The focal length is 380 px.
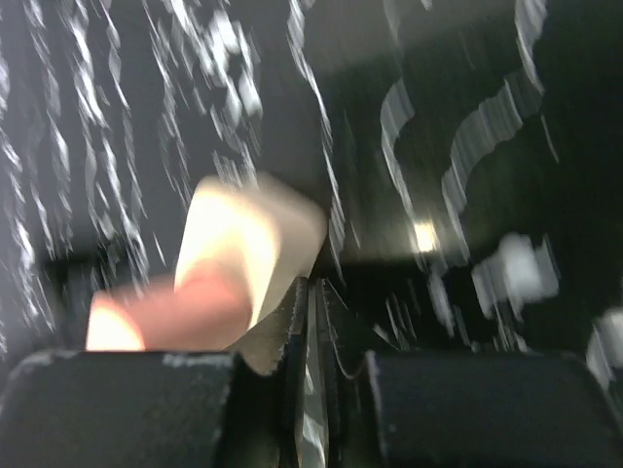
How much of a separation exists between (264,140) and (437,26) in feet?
0.260

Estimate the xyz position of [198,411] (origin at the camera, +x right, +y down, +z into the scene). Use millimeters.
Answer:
(-12, 18, 38)

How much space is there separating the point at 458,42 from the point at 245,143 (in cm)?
9.5

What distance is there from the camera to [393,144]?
129 mm

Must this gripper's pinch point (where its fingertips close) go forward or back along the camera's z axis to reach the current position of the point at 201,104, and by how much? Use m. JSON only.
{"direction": "forward", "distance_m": 0.035}

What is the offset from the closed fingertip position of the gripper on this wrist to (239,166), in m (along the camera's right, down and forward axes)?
(-0.033, -0.052, 0.025)

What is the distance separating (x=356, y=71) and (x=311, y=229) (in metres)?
0.059

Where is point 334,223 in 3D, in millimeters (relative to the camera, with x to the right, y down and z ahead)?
(7, -6, 147)

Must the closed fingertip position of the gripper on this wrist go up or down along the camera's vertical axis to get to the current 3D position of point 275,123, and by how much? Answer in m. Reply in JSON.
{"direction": "up", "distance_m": 0.067}

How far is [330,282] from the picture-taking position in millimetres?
151

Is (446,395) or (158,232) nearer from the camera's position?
(446,395)

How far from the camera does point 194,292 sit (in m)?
0.143

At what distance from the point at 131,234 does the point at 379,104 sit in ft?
0.587

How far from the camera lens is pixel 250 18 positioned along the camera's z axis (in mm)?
160

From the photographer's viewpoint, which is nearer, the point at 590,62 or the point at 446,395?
the point at 446,395

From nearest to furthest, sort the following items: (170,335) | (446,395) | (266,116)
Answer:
(446,395)
(170,335)
(266,116)

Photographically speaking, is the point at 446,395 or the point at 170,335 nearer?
the point at 446,395

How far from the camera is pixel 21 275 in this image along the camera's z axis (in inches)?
14.53

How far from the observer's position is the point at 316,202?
0.151m

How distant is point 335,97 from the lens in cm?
14.0

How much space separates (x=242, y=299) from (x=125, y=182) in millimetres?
136

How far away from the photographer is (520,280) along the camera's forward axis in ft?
0.365

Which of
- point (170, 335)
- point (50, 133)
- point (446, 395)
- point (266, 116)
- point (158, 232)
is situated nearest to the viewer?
point (446, 395)

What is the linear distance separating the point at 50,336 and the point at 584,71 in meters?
0.419

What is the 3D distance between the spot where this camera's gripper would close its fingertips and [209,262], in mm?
45

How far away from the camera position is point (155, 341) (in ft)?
0.403

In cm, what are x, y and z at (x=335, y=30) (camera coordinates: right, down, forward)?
(0.7, -7.5, 13.7)
